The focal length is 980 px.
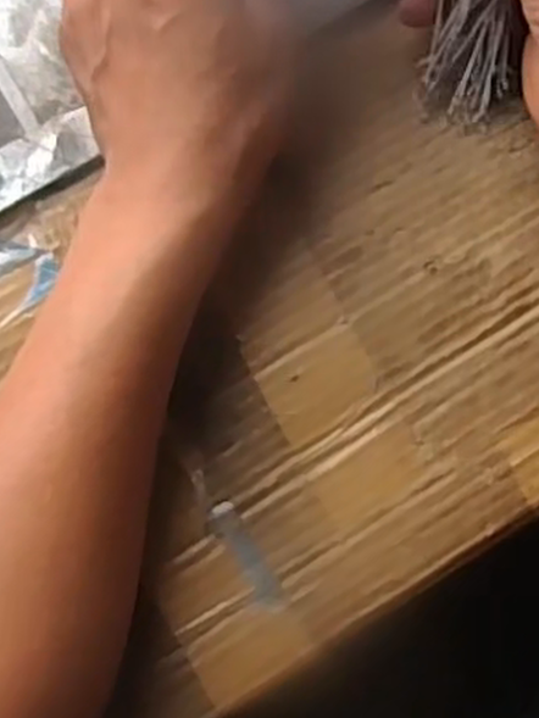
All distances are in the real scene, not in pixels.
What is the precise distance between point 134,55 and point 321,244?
0.104 metres

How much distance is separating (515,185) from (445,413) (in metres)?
0.101

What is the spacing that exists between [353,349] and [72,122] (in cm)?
14.7

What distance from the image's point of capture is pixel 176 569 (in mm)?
379

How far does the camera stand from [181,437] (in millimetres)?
387

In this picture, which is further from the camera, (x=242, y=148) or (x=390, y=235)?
(x=390, y=235)

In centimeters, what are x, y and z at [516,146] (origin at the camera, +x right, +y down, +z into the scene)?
(10.4, -8.9, 40.9)

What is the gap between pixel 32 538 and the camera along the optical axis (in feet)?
1.058

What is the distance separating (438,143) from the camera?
0.409 meters

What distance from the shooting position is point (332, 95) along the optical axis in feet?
1.336

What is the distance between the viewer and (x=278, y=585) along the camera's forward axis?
37.8cm

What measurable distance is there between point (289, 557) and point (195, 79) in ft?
0.596

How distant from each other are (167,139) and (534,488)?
0.641 feet

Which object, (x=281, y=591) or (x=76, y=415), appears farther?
(x=281, y=591)

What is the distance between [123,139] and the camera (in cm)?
36.3

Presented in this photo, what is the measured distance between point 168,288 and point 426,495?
13.1 centimetres

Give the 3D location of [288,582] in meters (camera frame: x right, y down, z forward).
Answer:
(0.008, 0.087, 0.378)

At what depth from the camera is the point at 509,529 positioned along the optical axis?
384 millimetres

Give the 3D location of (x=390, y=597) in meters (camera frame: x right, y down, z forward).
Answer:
(0.047, 0.093, 0.377)

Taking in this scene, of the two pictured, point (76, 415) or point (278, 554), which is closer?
point (76, 415)

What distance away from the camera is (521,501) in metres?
0.385
